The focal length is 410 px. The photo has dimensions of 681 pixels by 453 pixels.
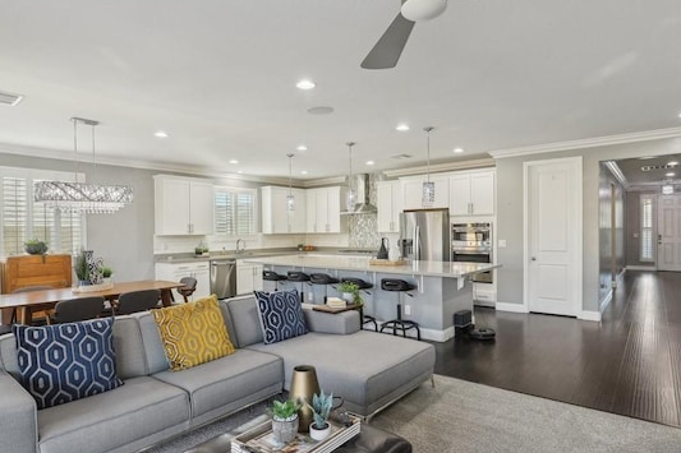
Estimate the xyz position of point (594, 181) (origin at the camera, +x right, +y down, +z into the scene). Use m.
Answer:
(3.70, -0.65, 6.02)

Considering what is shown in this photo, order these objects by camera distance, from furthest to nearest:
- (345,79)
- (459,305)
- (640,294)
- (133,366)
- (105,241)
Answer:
1. (640,294)
2. (105,241)
3. (459,305)
4. (345,79)
5. (133,366)

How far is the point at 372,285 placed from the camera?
18.8 ft

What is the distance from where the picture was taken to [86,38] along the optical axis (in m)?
2.66

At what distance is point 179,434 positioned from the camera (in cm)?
256

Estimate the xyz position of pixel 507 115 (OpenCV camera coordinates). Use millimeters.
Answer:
(1891, -1256, 4665)

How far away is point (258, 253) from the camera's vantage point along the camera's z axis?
942cm

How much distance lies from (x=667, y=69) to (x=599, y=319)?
3.95 m

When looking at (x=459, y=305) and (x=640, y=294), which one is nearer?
(x=459, y=305)

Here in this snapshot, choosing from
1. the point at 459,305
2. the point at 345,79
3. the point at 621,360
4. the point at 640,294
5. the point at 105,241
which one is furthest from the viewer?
the point at 640,294

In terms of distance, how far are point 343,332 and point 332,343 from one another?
31 cm

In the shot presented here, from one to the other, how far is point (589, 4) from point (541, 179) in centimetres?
455

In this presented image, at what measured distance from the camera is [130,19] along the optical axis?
95.8 inches

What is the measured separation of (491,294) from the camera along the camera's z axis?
7038 mm

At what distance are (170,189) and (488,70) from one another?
20.0 feet

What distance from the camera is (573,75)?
11.4ft

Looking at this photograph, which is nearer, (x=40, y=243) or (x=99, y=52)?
(x=99, y=52)

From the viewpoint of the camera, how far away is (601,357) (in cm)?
440

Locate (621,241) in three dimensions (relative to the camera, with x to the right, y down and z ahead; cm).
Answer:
(774, 42, 1140)

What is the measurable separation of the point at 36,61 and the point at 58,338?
204 cm

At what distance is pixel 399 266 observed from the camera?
18.6 feet

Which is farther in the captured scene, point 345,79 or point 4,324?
point 4,324

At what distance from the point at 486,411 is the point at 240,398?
1.85 meters
